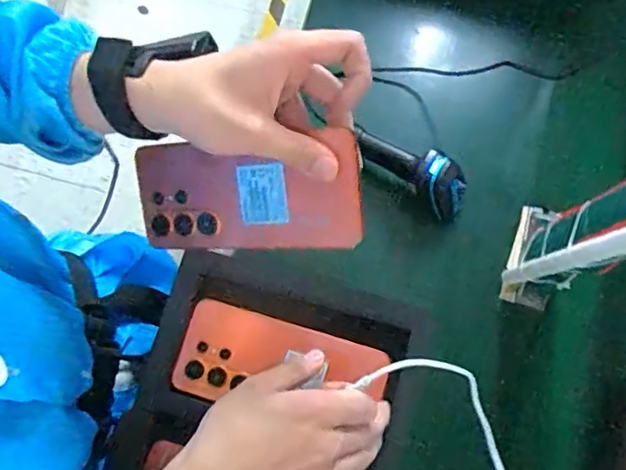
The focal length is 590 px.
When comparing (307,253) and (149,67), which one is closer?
(149,67)

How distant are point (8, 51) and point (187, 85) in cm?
10.6

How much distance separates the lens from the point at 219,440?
375 mm

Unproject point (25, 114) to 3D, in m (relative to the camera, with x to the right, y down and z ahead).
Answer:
(-0.175, -0.073, 0.356)

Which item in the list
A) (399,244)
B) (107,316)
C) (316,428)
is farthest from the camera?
(399,244)

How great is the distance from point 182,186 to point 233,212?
4.4 cm

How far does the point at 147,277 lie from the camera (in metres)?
0.579

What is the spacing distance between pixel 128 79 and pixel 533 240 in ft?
1.769

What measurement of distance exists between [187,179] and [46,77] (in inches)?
4.44

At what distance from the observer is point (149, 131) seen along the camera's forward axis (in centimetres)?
38.1

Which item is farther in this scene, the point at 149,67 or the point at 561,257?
the point at 561,257

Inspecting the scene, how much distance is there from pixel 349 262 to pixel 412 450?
0.252 metres

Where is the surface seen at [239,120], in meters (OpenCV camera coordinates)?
(-0.043, -0.068, 0.345)

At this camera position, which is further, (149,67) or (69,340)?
(69,340)

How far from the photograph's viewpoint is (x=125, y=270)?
0.568 metres

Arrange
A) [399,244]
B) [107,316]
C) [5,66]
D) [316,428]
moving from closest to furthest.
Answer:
[5,66], [316,428], [107,316], [399,244]

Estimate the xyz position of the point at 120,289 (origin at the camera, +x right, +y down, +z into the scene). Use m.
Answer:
(-0.185, 0.053, 0.563)

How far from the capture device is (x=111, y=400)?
524 millimetres

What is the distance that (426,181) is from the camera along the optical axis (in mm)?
696

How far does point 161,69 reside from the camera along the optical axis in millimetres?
348

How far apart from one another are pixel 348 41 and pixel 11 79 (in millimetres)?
200

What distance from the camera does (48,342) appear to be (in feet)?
1.265

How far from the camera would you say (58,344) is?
39.6 cm
